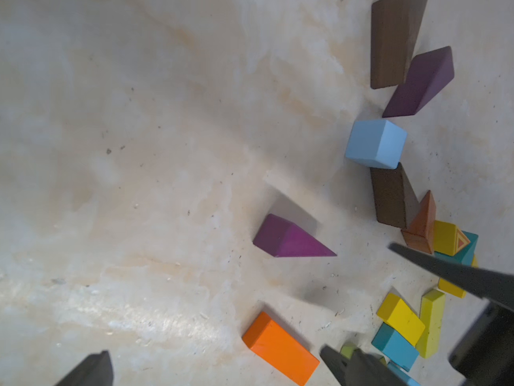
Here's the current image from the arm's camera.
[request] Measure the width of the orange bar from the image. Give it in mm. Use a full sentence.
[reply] To grasp the orange bar, the gripper must open about 27 mm.
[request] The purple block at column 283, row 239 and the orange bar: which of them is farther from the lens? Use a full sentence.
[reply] Between the purple block at column 283, row 239 and the orange bar, the more distant from the lens is the orange bar.
